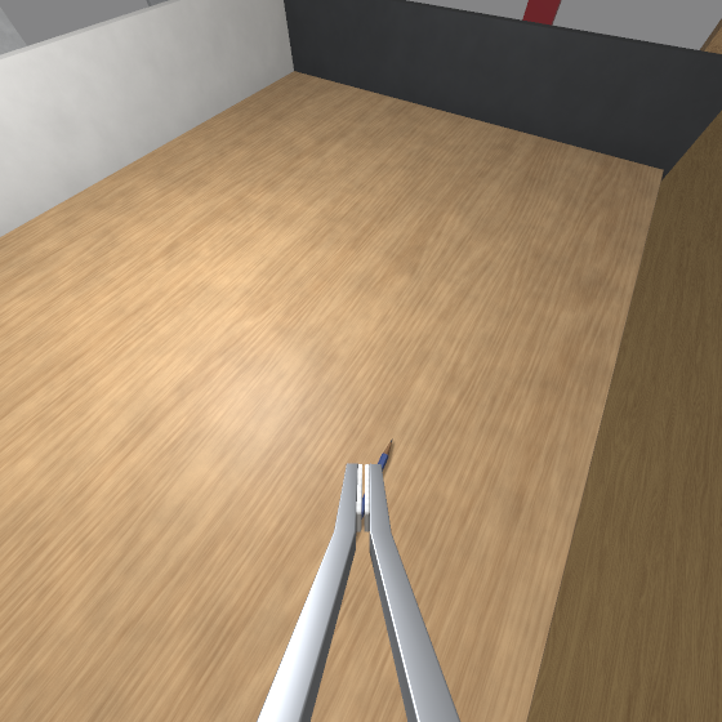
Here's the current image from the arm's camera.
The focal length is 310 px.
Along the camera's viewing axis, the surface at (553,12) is 1807 mm out.
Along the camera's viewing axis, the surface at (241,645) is 283 mm out.
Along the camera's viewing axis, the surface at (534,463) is 361 mm out.
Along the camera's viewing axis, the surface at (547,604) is 297 mm out.
